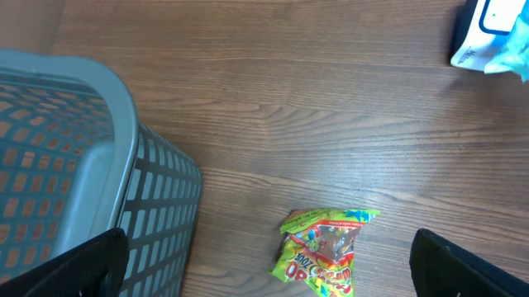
side offset from the gripper to the crinkled mint-green plastic wipes packet located at <511, 58> - Right by 32.7 cm
remaining stroke from the fingertips to the crinkled mint-green plastic wipes packet located at <511, 58> - 30.2 cm
up/down move to align with the crinkled mint-green plastic wipes packet located at <511, 58> (tool frame) - Up by 2.5 cm
